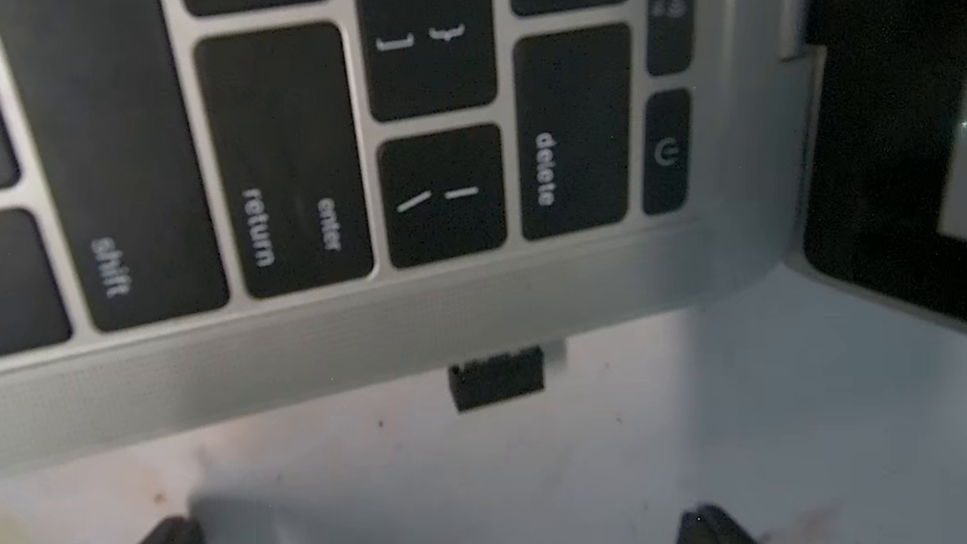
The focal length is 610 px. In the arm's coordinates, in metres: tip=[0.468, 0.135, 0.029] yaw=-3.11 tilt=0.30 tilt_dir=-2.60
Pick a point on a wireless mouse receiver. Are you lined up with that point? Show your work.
Wireless mouse receiver: at (497, 372)
Spot straight below the gripper: (410, 478)
Offset right in the picture ≈ 0.013 m
Offset up in the picture ≈ 0.022 m
Picture right, in the arm's axes = (cos(yaw), sin(yaw)) = (cos(-3.11), sin(-3.11)) = (-1.000, -0.032)
Picture up, in the arm's axes = (-sin(yaw), cos(yaw)) = (0.032, -1.000)
Move = offset right × picture right + offset up × picture up = 0.013 × (-1.000, -0.032) + 0.022 × (0.032, -1.000) = (-0.012, -0.022) m
Target = tip + move = (0.468, 0.135) + (-0.012, -0.022) = (0.456, 0.113) m
Length of the move = √((-0.012)² + (-0.022)²) = 0.025 m
Lined up (within 0.02 m)? 0.025 ≥ 0.02, so no
